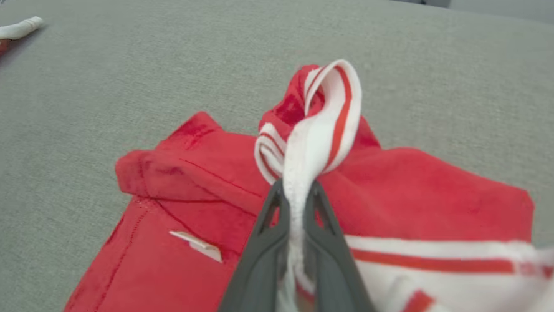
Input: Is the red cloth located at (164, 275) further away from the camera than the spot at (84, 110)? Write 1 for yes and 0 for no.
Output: 0
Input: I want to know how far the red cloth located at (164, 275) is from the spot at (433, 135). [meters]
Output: 0.207 meters
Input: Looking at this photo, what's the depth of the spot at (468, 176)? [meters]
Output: 0.177 meters
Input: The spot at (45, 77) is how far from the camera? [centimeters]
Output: 33.4 centimeters
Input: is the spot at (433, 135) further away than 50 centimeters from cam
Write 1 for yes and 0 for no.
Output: 0
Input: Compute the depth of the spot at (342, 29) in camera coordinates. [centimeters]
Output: 29.9 centimeters
